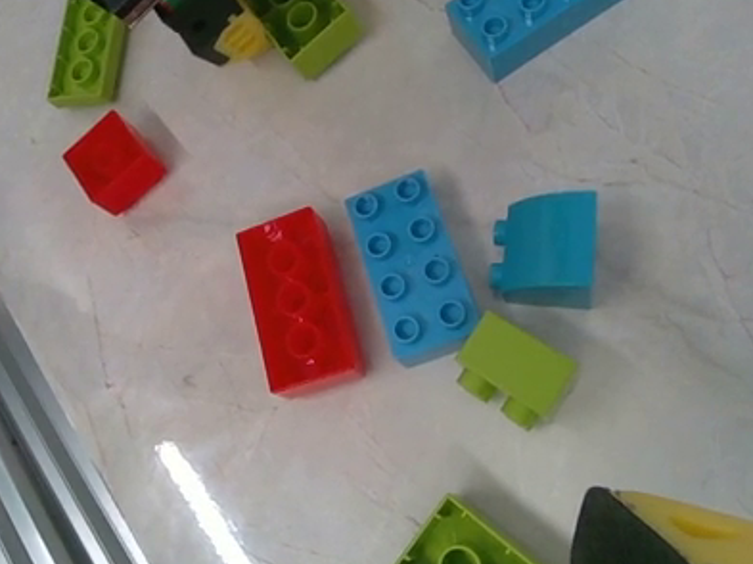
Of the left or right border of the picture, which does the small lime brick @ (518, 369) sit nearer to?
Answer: right
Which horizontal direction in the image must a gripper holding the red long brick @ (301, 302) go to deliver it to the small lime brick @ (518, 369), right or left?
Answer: right
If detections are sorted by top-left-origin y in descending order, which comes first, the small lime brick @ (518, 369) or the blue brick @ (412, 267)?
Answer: the small lime brick
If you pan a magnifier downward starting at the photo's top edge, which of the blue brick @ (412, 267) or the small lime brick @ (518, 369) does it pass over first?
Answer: the blue brick
